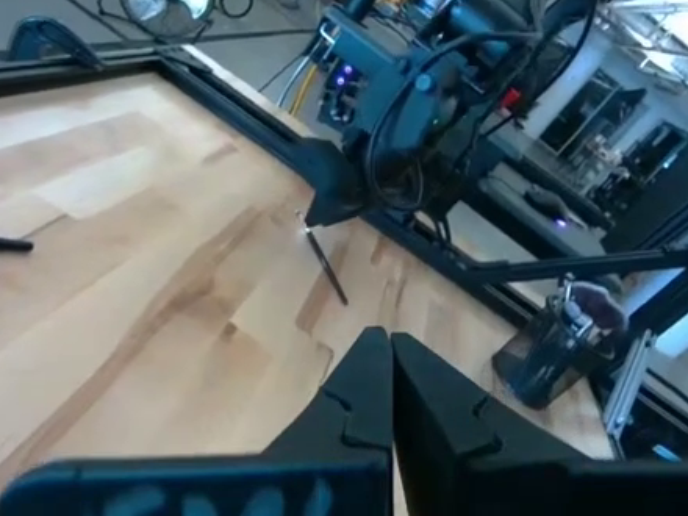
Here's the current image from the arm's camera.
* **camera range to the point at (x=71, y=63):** 513 millimetres.
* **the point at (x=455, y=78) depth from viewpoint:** 395 millimetres.
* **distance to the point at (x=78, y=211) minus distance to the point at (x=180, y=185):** -107 millimetres.
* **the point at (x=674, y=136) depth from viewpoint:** 4213 millimetres.
